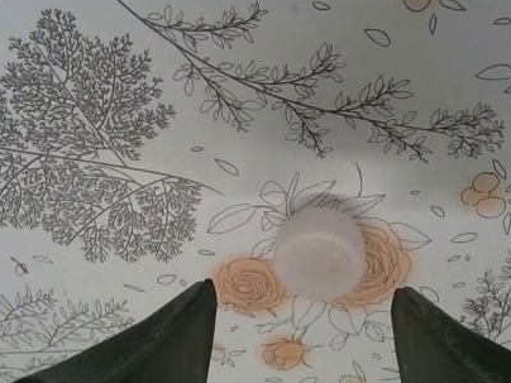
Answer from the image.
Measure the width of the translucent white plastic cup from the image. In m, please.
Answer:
around 0.031 m
